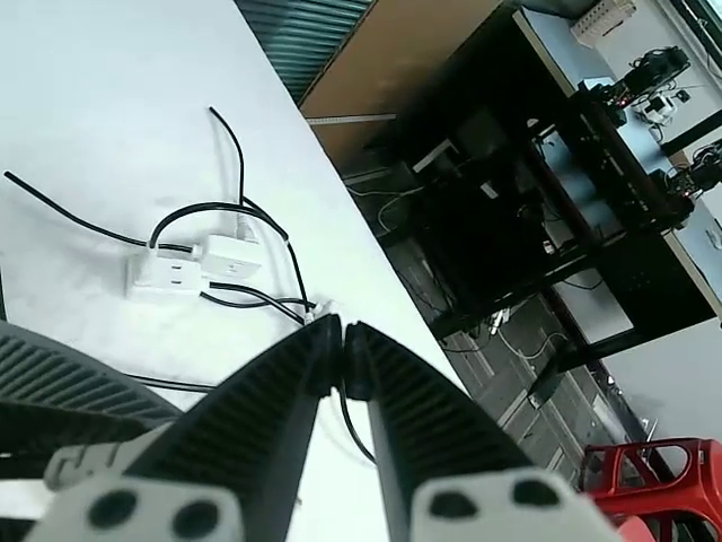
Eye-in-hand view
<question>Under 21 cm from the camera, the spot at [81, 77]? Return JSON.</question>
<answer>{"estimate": false}</answer>
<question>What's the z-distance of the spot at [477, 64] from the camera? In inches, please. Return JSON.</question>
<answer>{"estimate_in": 61.2}</answer>
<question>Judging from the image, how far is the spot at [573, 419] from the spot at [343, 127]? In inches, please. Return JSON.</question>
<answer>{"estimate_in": 51.4}</answer>
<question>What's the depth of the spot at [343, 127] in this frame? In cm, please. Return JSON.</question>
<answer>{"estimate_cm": 149.0}</answer>
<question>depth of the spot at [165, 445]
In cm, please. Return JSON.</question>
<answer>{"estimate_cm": 8.4}</answer>
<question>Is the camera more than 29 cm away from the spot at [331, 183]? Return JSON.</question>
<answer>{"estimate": true}</answer>
